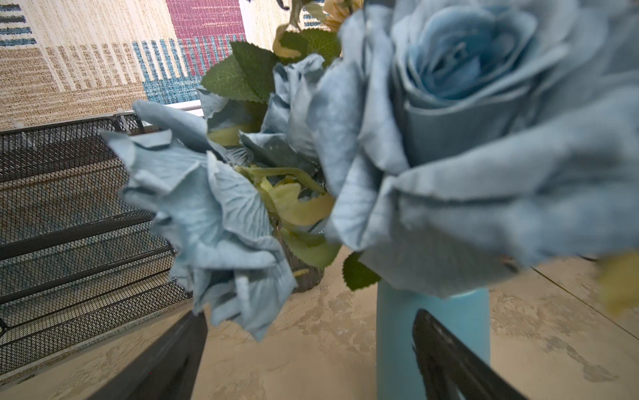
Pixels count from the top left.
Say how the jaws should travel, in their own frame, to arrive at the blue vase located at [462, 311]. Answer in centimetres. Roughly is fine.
10 cm to the right, 4 cm down, 3 cm forward
